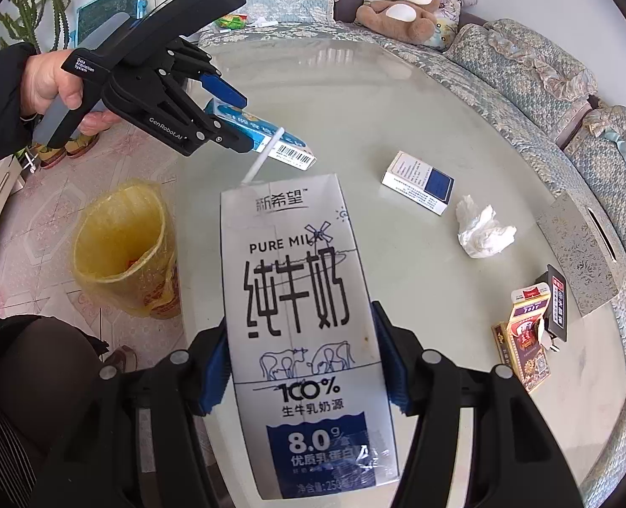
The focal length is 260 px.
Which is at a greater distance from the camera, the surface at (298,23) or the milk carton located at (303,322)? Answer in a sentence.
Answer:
Seen from the camera, of the surface at (298,23) and the milk carton located at (303,322) the further one is the surface at (298,23).
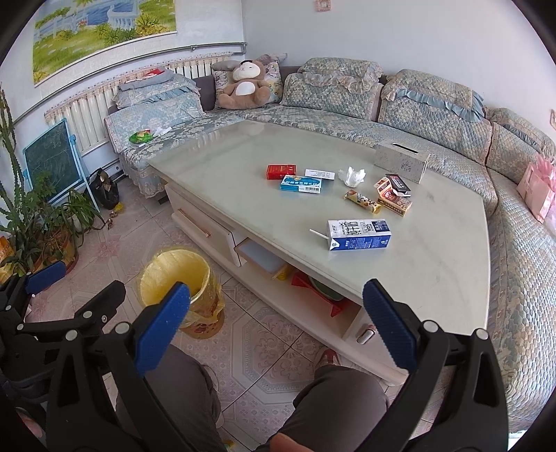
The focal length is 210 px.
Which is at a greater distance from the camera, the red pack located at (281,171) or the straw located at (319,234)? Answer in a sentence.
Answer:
Seen from the camera, of the red pack located at (281,171) and the straw located at (319,234) the further one is the red pack.
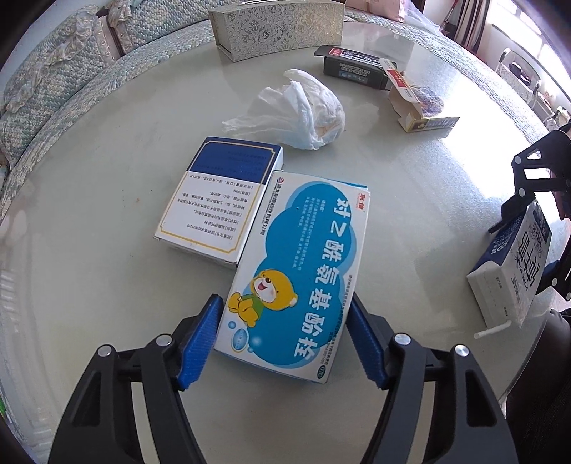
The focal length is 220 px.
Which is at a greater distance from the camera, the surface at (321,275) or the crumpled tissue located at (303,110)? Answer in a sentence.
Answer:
Seen from the camera, of the surface at (321,275) and the crumpled tissue located at (303,110) the further one is the crumpled tissue located at (303,110).
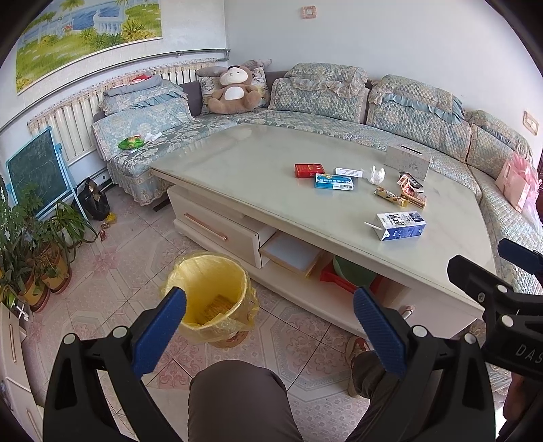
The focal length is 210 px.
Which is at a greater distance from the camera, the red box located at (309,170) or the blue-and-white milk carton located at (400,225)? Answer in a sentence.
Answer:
Seen from the camera, of the red box located at (309,170) and the blue-and-white milk carton located at (400,225) the further one is the red box.
